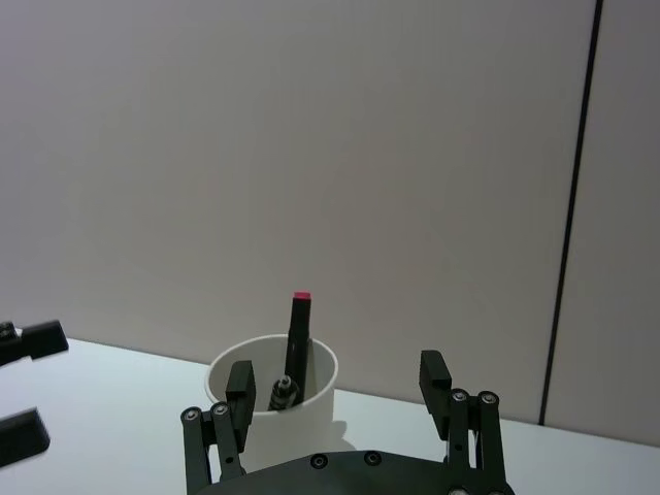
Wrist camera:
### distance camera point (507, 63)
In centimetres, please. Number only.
27.3

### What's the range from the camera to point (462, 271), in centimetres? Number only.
32.9

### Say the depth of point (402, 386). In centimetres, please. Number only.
38.3

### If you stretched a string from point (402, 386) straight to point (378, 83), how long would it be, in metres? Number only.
0.269

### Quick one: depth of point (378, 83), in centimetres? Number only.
30.8

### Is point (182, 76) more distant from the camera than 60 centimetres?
Nope

